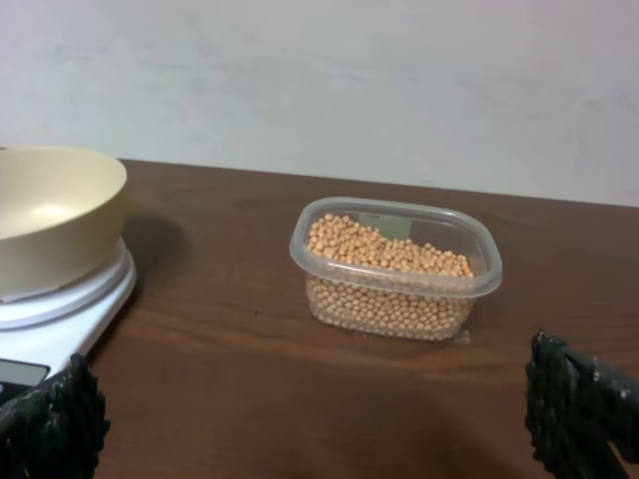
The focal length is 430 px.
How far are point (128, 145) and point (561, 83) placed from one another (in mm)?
581

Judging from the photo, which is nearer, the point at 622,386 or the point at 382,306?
the point at 622,386

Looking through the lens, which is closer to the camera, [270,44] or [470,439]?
[470,439]

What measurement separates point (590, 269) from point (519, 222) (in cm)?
10.2

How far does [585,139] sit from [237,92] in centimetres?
45.0

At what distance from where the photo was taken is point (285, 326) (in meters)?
0.35

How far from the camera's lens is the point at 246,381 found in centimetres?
30.2

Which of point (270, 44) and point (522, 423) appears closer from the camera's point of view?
point (522, 423)

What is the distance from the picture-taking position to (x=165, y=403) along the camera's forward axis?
11.07 inches

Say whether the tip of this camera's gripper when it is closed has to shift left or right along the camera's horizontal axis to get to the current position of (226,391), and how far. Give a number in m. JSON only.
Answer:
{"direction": "left", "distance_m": 0.059}

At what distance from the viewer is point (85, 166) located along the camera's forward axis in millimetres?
377

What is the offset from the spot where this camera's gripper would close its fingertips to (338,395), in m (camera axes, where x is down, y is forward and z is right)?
(0.073, 0.204, 0.017)

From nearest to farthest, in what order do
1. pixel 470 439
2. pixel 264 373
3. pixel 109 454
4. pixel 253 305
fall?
1. pixel 109 454
2. pixel 470 439
3. pixel 264 373
4. pixel 253 305

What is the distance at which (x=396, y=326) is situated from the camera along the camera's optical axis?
1.099 ft

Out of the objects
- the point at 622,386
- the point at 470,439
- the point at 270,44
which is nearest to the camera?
the point at 622,386

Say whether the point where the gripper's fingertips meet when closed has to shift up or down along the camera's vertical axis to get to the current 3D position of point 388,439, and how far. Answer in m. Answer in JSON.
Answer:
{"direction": "down", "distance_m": 0.091}

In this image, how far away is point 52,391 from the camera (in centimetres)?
8.4

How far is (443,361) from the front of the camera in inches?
13.10

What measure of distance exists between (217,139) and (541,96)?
422 millimetres

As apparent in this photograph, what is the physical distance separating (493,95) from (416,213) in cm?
25.2

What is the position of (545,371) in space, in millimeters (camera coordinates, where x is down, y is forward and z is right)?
(26, 87, 44)

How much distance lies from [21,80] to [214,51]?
290 mm

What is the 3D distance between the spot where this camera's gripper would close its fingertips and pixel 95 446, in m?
0.05

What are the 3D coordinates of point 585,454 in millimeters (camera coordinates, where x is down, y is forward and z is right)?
(36, 74, 45)

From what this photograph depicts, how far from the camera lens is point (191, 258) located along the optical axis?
0.43 metres

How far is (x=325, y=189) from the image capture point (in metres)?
0.58

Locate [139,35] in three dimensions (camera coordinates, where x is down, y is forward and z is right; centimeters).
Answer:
(-26.3, 54.1, -23.2)
